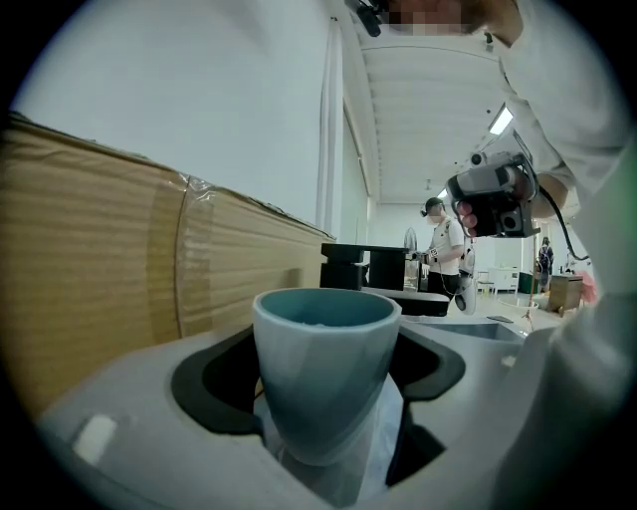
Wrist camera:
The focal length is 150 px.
(1) is the spot at pixel (345, 145) more distant from the lens than the spot at pixel (357, 241)
A) No
B) Yes
Solution: A
(2) What's the depth of the spot at pixel (231, 153) in this frame?
A) 13.3 cm
B) 6.3 cm
Solution: A
(3) I need to know if the spot at pixel (249, 126) is closer than 6 cm to the camera.
A) No
B) Yes
Solution: A
